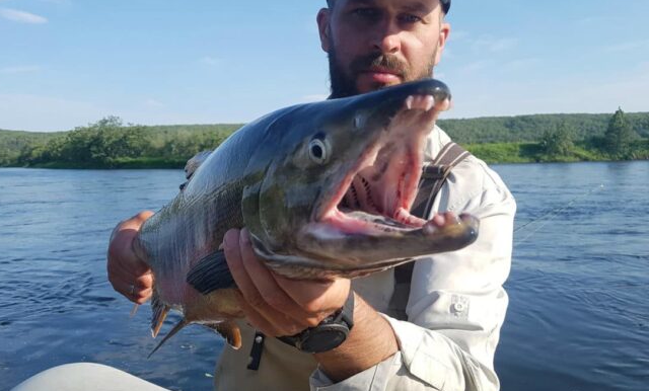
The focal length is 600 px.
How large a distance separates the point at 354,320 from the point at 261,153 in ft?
2.23

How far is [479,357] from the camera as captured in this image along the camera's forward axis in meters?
2.46

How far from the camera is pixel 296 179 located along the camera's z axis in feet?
6.08

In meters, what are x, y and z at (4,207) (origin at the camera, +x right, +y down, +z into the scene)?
(-15.11, 0.56, 29.11)

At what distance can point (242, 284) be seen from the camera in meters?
2.02

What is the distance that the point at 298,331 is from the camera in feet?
6.81

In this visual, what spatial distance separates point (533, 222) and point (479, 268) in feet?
59.7

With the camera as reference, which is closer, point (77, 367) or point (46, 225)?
point (77, 367)

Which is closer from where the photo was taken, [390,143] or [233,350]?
[390,143]

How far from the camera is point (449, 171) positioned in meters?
2.78

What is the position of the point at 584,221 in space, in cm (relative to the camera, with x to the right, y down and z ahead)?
(894, 89, 2042)

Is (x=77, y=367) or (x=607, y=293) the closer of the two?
(x=77, y=367)

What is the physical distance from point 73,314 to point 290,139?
34.2ft

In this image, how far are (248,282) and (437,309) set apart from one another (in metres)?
0.88

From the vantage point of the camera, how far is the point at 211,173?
264cm

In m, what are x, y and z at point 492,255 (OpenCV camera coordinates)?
(0.74, 0.27, 2.65)

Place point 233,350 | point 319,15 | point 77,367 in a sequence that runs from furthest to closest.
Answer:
point 77,367
point 319,15
point 233,350

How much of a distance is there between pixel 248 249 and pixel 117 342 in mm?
8437

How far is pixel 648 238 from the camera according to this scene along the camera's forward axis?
1686 cm

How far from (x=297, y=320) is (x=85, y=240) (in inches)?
732

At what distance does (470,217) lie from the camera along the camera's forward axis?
150 cm

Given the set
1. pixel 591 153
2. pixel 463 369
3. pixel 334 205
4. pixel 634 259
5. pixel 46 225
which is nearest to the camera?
pixel 334 205

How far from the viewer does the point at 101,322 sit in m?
10.6
